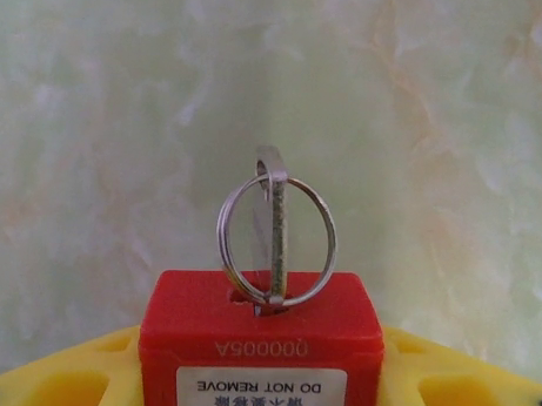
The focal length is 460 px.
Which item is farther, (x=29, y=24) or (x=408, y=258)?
(x=29, y=24)

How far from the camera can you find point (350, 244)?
0.428 feet

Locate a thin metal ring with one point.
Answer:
(332, 238)

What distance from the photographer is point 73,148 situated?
6.42 inches

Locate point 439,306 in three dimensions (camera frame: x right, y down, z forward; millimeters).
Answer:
(44, 27, 123)

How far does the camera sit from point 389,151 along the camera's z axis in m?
0.125

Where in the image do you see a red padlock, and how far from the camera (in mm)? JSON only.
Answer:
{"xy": [260, 336], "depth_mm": 72}

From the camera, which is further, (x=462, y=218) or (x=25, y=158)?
(x=25, y=158)

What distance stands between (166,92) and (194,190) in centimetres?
3.4

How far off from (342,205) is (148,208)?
0.213ft

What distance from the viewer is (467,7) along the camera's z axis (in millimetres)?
116

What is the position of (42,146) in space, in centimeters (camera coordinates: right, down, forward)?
(-8.5, -2.1, 16.8)

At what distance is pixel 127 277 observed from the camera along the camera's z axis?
15.8 centimetres

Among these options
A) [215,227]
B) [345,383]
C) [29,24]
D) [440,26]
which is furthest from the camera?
[29,24]

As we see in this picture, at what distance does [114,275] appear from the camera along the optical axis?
6.28 inches

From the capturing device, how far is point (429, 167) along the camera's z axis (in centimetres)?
12.2

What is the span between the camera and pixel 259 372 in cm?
7.3

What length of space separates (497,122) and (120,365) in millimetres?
102
